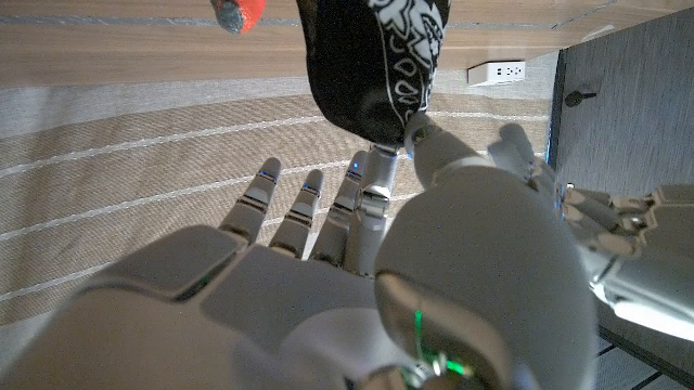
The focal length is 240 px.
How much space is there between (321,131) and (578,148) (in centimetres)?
170.5

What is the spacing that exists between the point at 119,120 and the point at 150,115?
0.053m

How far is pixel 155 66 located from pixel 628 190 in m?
2.068

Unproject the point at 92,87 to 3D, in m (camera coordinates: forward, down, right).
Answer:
(0.456, -0.204, -0.489)

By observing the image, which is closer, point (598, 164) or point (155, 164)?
point (155, 164)

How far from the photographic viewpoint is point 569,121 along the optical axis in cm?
148.6

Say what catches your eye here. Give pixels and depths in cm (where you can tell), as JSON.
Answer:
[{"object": "red toy strawberry", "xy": [240, 13]}, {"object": "cloth", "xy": [369, 54]}, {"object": "small white power strip", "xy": [499, 72], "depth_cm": 65.4}]

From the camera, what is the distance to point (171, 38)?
314 mm

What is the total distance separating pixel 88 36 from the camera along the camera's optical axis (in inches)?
11.19

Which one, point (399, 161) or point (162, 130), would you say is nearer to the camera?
point (162, 130)

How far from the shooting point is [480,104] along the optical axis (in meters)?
0.736

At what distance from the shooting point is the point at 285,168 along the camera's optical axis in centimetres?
58.8

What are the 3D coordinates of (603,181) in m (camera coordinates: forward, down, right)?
(1.402, -0.119, 1.466)

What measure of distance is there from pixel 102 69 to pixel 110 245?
1.068 feet

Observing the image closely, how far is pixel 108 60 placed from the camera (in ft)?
1.159

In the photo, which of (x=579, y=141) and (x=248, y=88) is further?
(x=579, y=141)

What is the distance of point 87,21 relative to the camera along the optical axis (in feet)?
0.834

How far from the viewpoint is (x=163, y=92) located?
0.489 meters
